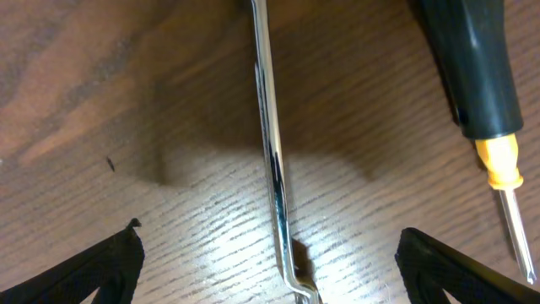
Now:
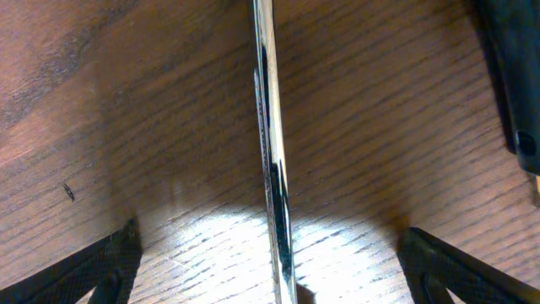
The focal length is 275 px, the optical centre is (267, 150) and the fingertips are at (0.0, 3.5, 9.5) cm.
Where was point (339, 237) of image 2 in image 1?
[325, 198]
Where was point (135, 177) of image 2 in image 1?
[163, 152]
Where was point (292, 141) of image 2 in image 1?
[288, 120]
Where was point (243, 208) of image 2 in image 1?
[248, 174]
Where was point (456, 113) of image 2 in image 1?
[413, 95]
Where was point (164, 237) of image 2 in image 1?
[185, 200]
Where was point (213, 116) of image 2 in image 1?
[225, 101]
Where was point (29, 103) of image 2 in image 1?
[82, 94]
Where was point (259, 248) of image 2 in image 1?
[261, 208]
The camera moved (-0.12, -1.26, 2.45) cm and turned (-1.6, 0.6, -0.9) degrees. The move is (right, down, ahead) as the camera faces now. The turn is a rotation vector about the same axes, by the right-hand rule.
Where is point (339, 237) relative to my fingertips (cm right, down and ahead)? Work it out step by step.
Match in image 1: (325, 198)
Lens distortion: small
Without the rotation = (325, 198) rotated by (1.6, -0.6, 0.9) degrees = (321, 191)
Disparity in y = 191 - 237 = -46 px
Pixels from centre = 191 - 150 = 41 px
Depth = (focal length · move down - pixels from centre · move ahead) / disparity = (275 · (-1.26) - 41 · 2.45) / (-46) = (-346.5 - 100.45) / (-46) = -446.95 / (-46) = 9.7 cm
Right of the camera = (x - centre x) · depth / focal length = (339 - 267) · 9.7 / 275 = 2.5 cm
Down from the camera = (y - centre y) · depth / focal length = (237 - 150) · 9.7 / 275 = 3.1 cm
Offset = (right, down, depth) - fingertips = (2.5, 3.1, 9.7) - (0.0, 3.5, 9.5) = (2.5, -0.4, 0.2) cm
Would the fingertips close on that exact spot? maybe
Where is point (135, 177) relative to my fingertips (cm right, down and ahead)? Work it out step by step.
Match in image 1: (163, 152)
Lens distortion: small
Without the rotation = (163, 152) rotated by (1.6, -0.6, 0.9) degrees = (160, 143)
Disparity in y = 143 - 177 = -34 px
Pixels from centre = 143 - 150 = -7 px
Depth = (focal length · move down - pixels from centre · move ahead) / disparity = (275 · (-1.26) - (-7) · 2.45) / (-34) = (-346.5 - (-17.15)) / (-34) = -329.35 / (-34) = 9.7 cm
Right of the camera = (x - centre x) · depth / focal length = (135 - 267) · 9.7 / 275 = -4.7 cm
Down from the camera = (y - centre y) · depth / focal length = (177 - 150) · 9.7 / 275 = 1.0 cm
Offset = (right, down, depth) - fingertips = (-4.7, 1.0, 9.7) - (0.0, 3.5, 9.5) = (-4.7, -2.5, 0.2) cm
Would the fingertips close on that exact spot? no
